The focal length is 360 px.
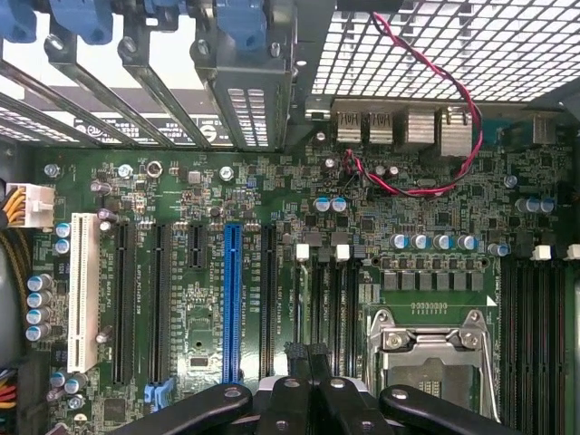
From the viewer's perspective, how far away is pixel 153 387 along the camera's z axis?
0.193m

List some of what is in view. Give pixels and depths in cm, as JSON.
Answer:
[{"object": "silver processor socket", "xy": [435, 349], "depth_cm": 20.4}]

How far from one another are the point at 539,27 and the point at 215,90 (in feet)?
0.347

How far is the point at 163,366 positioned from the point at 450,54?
8.16 inches

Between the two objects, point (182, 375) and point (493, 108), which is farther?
point (182, 375)

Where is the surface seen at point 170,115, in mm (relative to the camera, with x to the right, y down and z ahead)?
(-49, -44, 148)

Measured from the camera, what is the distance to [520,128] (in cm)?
20.2

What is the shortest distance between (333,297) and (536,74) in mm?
144

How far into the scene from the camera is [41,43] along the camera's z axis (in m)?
0.099

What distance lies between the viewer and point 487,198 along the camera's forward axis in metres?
0.215

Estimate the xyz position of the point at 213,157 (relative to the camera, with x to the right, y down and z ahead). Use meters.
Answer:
(-0.044, -0.038, 0.208)

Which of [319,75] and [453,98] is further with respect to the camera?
[453,98]

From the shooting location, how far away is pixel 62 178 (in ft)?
0.671

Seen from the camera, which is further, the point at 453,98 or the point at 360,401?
the point at 453,98

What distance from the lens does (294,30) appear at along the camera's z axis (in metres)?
0.098

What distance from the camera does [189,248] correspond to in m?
0.198

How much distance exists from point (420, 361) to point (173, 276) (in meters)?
0.150

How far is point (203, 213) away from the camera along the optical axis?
0.681 feet
